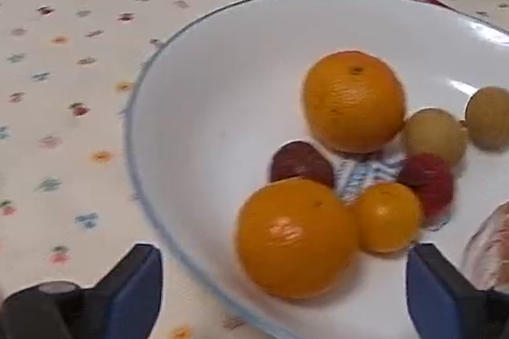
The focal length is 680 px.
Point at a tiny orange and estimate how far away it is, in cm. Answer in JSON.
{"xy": [386, 211], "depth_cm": 23.0}
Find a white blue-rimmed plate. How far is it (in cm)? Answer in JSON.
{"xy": [215, 100], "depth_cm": 27.1}
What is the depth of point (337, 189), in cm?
26.3
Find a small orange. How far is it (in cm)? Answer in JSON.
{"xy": [296, 239], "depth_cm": 20.0}
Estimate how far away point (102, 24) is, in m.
0.34
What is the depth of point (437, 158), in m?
0.25
